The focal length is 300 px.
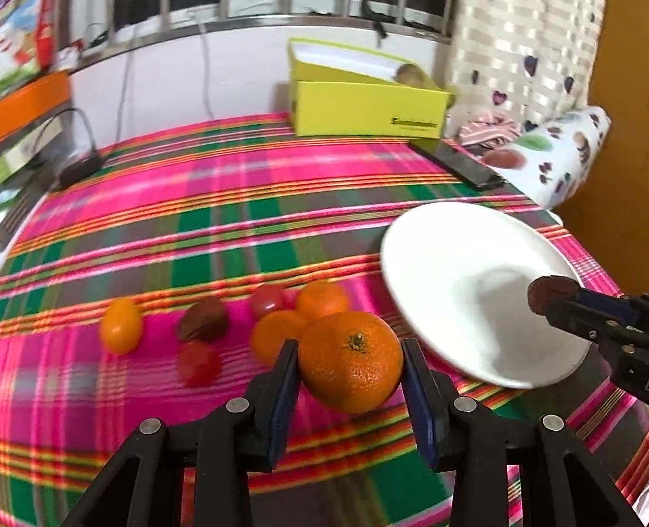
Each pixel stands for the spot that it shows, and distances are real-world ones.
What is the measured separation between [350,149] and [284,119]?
7.81 inches

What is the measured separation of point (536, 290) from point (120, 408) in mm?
284

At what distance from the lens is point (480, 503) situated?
39 millimetres

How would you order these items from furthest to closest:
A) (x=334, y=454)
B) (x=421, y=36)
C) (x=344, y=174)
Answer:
(x=421, y=36)
(x=344, y=174)
(x=334, y=454)

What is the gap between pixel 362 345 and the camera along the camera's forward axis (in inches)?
3.90

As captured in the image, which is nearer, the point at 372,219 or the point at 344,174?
the point at 372,219

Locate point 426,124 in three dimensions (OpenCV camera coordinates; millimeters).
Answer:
(182, -256, 487)

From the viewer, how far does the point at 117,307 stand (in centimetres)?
17.0

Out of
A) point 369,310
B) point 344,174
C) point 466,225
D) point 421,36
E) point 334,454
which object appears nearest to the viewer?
point 334,454

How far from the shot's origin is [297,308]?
0.19 meters

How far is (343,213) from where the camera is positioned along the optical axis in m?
0.30

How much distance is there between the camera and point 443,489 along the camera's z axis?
0.400 ft

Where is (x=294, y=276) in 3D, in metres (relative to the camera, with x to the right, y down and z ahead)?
(-0.024, 0.010, 0.237)

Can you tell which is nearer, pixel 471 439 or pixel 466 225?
pixel 471 439

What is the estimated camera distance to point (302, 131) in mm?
461

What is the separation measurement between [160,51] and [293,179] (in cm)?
51.6

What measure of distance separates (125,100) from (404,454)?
0.81 metres

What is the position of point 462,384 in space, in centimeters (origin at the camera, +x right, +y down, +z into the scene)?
(8.9, 8.0, 17.0)

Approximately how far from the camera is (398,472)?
5.20 inches

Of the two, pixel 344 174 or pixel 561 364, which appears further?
pixel 344 174

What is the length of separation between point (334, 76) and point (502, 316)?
40.3cm

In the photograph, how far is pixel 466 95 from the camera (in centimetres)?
63.5

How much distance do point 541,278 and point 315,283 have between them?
0.15m
